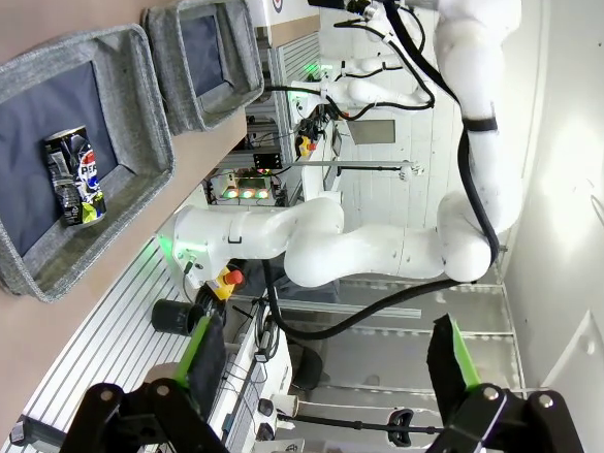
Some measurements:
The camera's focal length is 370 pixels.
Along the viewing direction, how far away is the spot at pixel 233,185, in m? 2.70 metres
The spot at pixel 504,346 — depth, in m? 3.24 metres
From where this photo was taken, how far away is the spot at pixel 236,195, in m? 2.67 metres
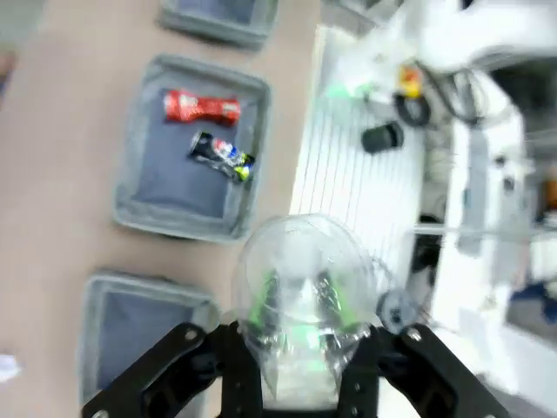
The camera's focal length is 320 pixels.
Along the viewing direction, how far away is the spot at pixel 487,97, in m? 1.04 metres
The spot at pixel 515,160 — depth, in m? 1.10 metres
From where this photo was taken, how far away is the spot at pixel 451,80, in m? 0.93 metres
